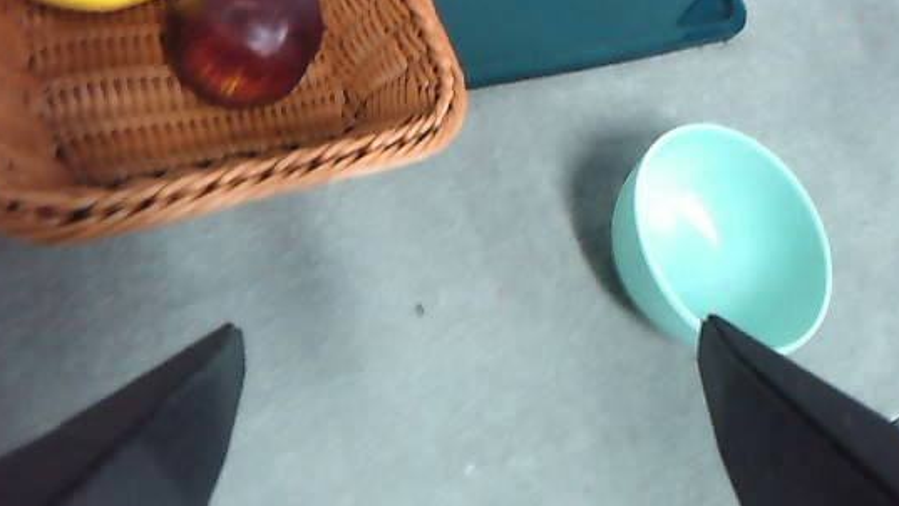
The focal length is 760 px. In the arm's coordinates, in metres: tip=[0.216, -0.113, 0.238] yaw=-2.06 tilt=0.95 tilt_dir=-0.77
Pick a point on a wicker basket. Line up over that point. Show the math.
Wicker basket: pixel (387, 116)
Where the gripper would land: (275, 501)
Error right in the picture ≈ 0.023 m
Error up in the picture ≈ 0.159 m
Picture right, in the arm's axes = (cos(yaw), sin(yaw)) = (cos(-2.06), sin(-2.06)) = (-0.470, -0.883)
Picture up, in the arm's axes = (-sin(yaw), cos(yaw)) = (0.883, -0.470)
Move = error right × picture right + error up × picture up = 0.023 × (-0.470, -0.883) + 0.159 × (0.883, -0.470) = (0.130, -0.095) m
Target = tip + move = (0.216, -0.113) + (0.130, -0.095) = (0.346, -0.208) m
Length of the move = √(0.130² + (-0.095)²) = 0.161 m
Already lined up (within 0.02 m)? 0.161 ≥ 0.02, so no
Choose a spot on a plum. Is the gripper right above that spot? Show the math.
Plum: pixel (245, 29)
Where the gripper would land: (275, 501)
Error right in the picture ≈ -0.045 m
Error up in the picture ≈ 0.161 m
Picture right, in the arm's axes = (cos(yaw), sin(yaw)) = (cos(-2.06), sin(-2.06)) = (-0.470, -0.883)
Picture up, in the arm's axes = (-sin(yaw), cos(yaw)) = (0.883, -0.470)
Move = error right × picture right + error up × picture up = -0.045 × (-0.470, -0.883) + 0.161 × (0.883, -0.470) = (0.163, -0.036) m
Target = tip + move = (0.216, -0.113) + (0.163, -0.036) = (0.379, -0.149) m
Length of the move = √(0.163² + (-0.036)²) = 0.167 m
Lined up (within 0.02 m)? 0.167 ≥ 0.02, so no
